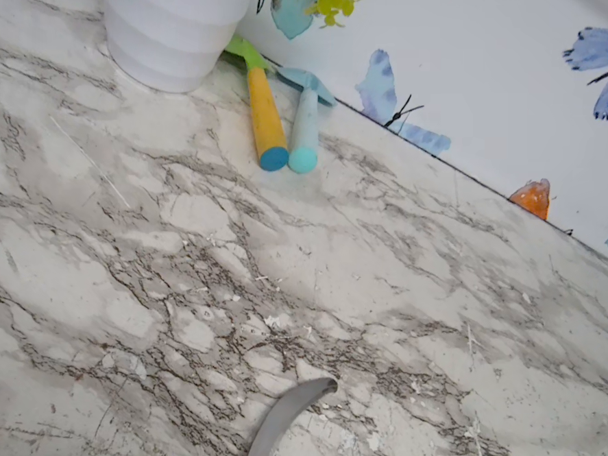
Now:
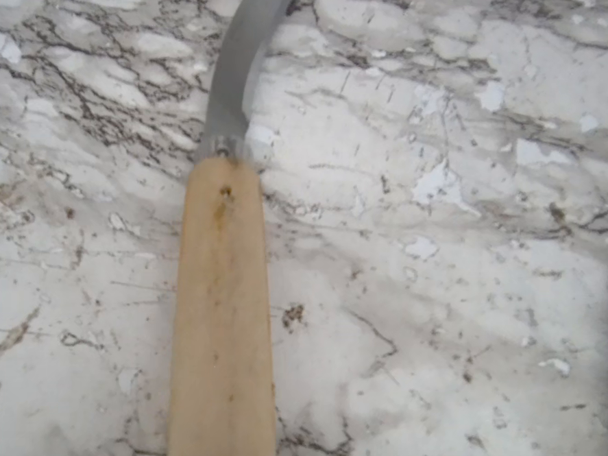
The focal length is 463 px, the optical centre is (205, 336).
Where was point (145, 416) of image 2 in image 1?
out of view
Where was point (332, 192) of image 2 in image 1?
out of view
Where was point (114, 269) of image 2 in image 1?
out of view
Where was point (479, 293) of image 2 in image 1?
out of view
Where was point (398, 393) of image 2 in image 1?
out of view
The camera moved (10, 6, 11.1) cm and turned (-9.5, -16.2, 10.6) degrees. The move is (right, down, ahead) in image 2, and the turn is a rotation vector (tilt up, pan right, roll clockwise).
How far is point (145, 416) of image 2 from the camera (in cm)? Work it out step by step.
In image 1: out of view, so can't triangulate
Depth ≈ 11.1 cm
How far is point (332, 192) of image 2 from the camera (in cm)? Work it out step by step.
In image 1: out of view, so can't triangulate
Depth ≈ 13.4 cm
